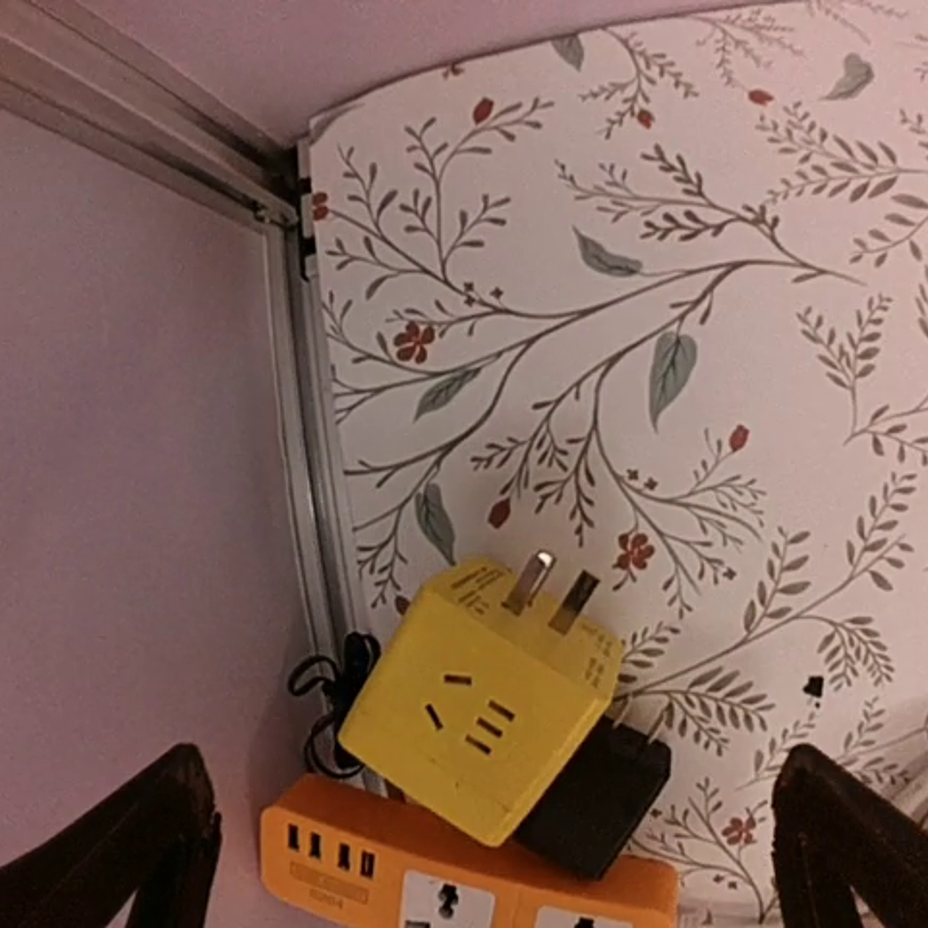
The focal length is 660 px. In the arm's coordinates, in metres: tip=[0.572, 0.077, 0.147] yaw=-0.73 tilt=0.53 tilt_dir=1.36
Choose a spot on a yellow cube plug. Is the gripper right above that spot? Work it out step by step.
Yellow cube plug: pixel (490, 685)
Where the gripper would land: (580, 654)
Error right in the image ≈ -0.021 m
Error up in the image ≈ -0.007 m
Image right, in the arm's axes = (cos(yaw), sin(yaw)) = (cos(-0.73), sin(-0.73)) = (0.745, -0.667)
Image up, in the arm's axes = (-sin(yaw), cos(yaw)) = (0.667, 0.745)
Move = error right × image right + error up × image up = -0.021 × (0.745, -0.667) + (-0.007) × (0.667, 0.745) = (-0.020, 0.009) m
New position = tip + move = (0.572, 0.077) + (-0.020, 0.009) = (0.552, 0.086) m
Distance to move = √((-0.020)² + 0.009²) = 0.022 m
Lined up (within 0.02 m)? 0.022 ≥ 0.02, so no
